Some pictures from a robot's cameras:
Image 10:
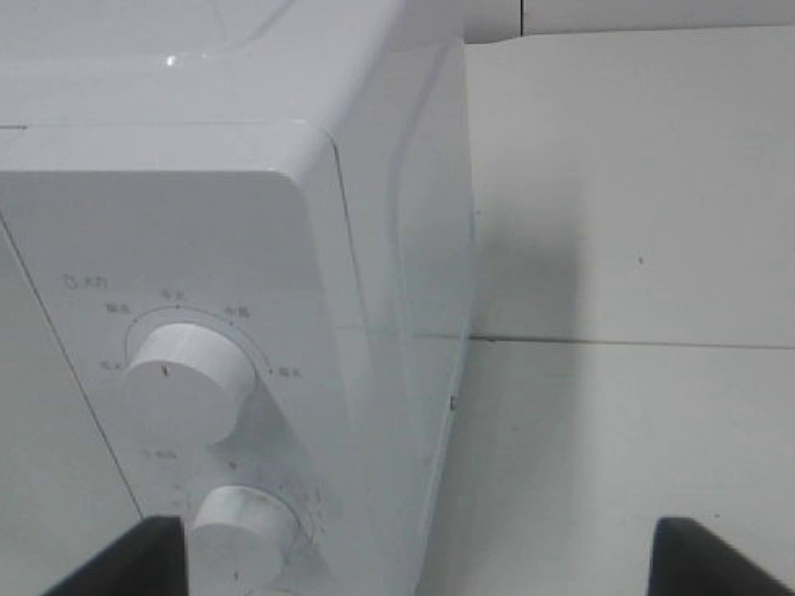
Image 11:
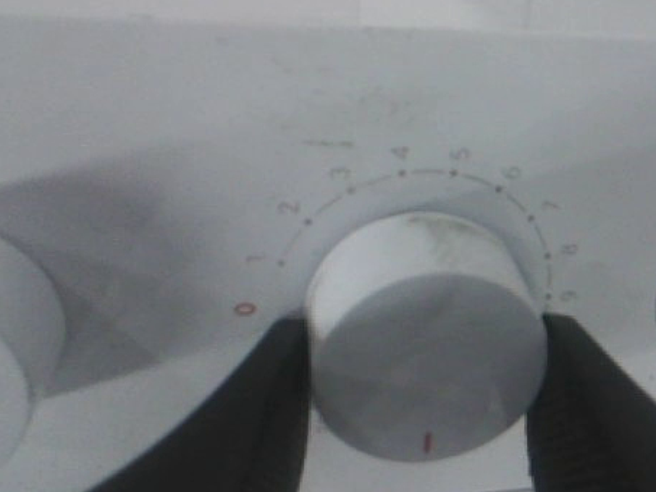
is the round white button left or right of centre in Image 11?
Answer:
right
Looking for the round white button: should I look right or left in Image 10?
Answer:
left
